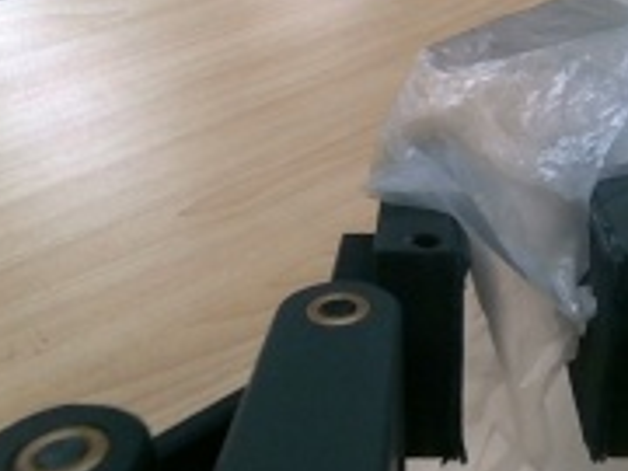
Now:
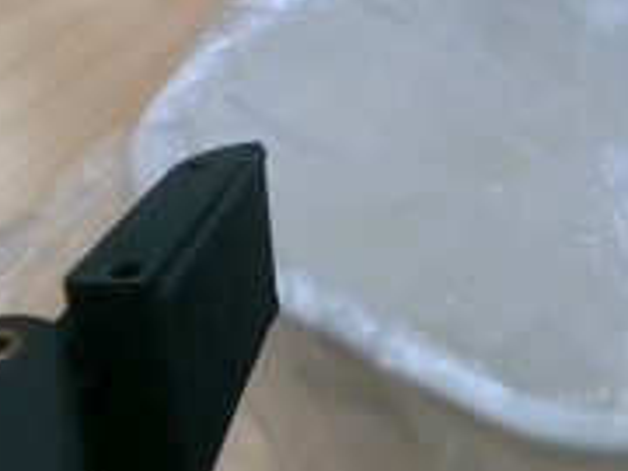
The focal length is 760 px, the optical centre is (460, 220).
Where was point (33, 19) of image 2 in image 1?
[301, 21]
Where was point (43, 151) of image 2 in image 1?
[288, 144]
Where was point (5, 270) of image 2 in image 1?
[231, 246]
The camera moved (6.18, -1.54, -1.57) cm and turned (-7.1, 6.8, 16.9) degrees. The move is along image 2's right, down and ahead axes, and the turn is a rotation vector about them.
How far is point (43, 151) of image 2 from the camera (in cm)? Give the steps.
In image 1: (288, 144)
Lens distortion: small
Without the rotation = (288, 144) rotated by (7.1, -6.8, -16.9) degrees = (158, 114)
Parallax in x = 158 − 43 = 115 px
Pixels from centre = 158 − 460 = -302 px
Depth = (focal length × move right − pixels from centre × move ahead) ÷ parallax = (760 × 6.18 − (-302) × (-1.57)) ÷ 115 = (4696.8 − 474.14) ÷ 115 = 4222.66 ÷ 115 = 36.7 cm
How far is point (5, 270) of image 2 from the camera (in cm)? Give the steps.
In image 1: (231, 246)
Lens distortion: small
Without the rotation = (231, 246) rotated by (7.1, -6.8, -16.9) degrees = (135, 234)
Parallax in x = 135 − 5 = 130 px
Pixels from centre = 135 − 460 = -325 px
Depth = (focal length × move right − pixels from centre × move ahead) ÷ parallax = (760 × 6.18 − (-325) × (-1.57)) ÷ 130 = (4696.8 − 510.25) ÷ 130 = 4186.55 ÷ 130 = 32.2 cm
